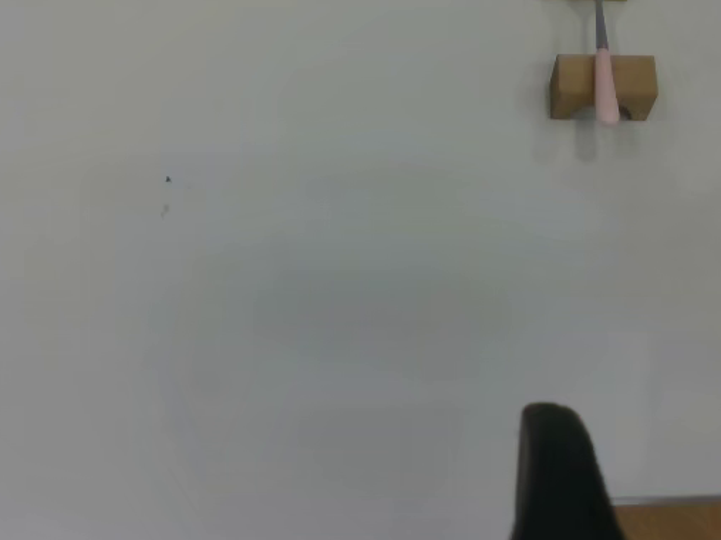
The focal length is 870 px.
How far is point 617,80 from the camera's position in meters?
0.529

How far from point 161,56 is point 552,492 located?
535mm

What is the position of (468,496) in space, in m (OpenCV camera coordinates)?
(0.057, 0.120, 0.459)

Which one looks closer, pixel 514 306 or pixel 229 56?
pixel 514 306

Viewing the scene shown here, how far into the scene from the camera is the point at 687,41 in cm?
58.0

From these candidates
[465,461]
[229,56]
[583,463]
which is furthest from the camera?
[229,56]

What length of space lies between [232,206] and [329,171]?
63 mm

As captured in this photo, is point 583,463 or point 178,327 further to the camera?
point 178,327

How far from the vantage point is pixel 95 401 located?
48.5 centimetres

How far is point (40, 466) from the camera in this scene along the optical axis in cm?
47.1

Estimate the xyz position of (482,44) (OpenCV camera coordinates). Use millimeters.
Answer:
(82, -152, 583)

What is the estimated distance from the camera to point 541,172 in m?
0.540

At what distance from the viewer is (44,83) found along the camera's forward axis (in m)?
0.575

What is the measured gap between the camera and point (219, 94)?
1.869 feet

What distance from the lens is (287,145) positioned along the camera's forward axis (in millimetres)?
552

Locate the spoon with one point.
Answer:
(600, 51)

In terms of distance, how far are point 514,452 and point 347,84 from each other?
10.24 inches

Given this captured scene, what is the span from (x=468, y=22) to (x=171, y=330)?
0.287 m
